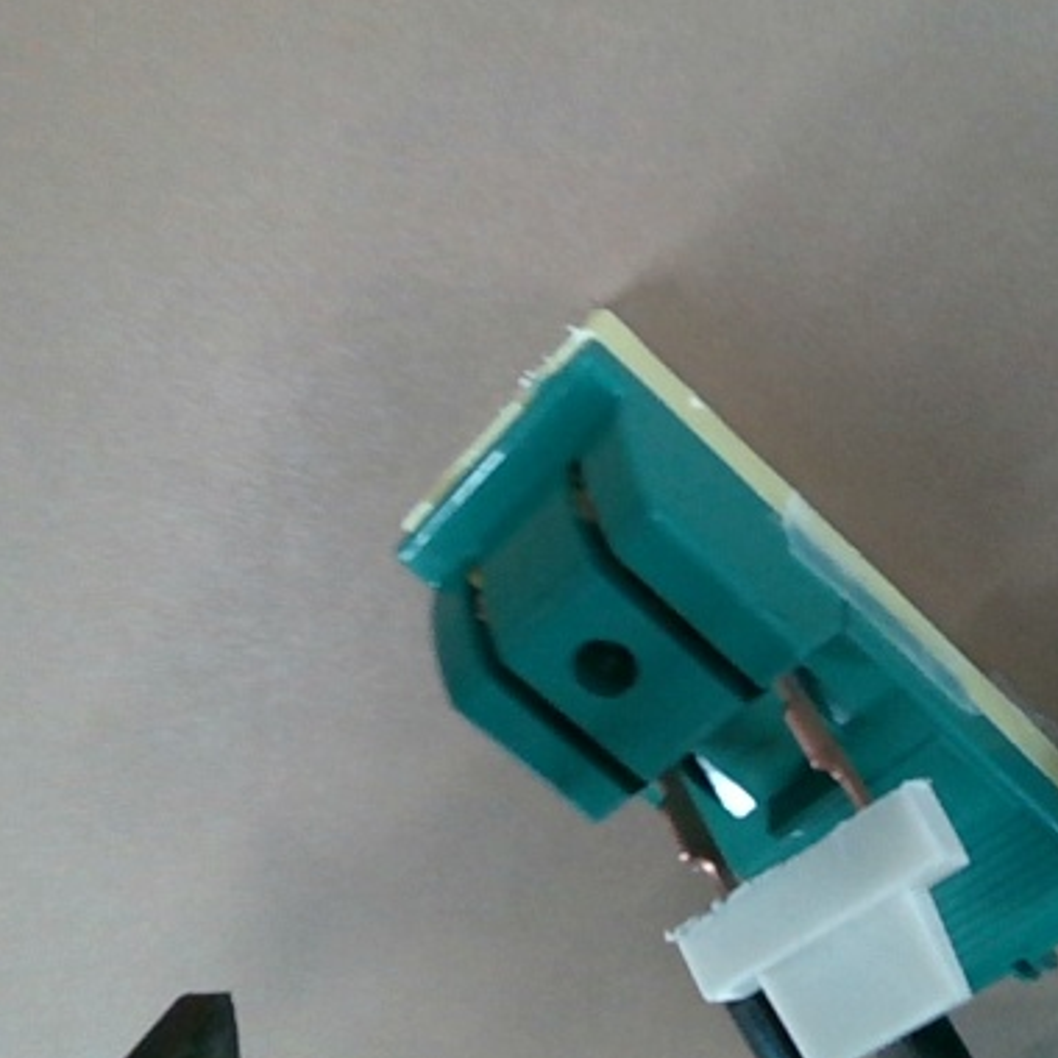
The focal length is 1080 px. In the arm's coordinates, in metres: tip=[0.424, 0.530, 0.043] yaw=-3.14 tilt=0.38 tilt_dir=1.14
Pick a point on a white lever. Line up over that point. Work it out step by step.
White lever: pixel (828, 917)
Spot straight below the gripper: (606, 827)
Gap right in the image: about 0.038 m
Gap up in the image: about 0.026 m (measured in the arm's xy plane; from this camera angle, the point appears below the landing spot)
Image right, in the arm's axes = (cos(yaw), sin(yaw)) = (cos(-3.14), sin(-3.14)) = (-1.000, -0.002)
Image up, in the arm's axes = (-sin(yaw), cos(yaw)) = (0.002, -1.000)
Move = gap right * image right + gap up * image up = 0.038 * (-1.000, -0.002) + 0.026 * (0.002, -1.000) = (-0.038, -0.026) m
New position = tip + move = (0.424, 0.530) + (-0.038, -0.026) = (0.386, 0.504) m
Length of the move = sqrt((-0.038)^2 + (-0.026)^2) = 0.046 m
Lined up already (within 0.02 m)? 0.046 >= 0.02, so no
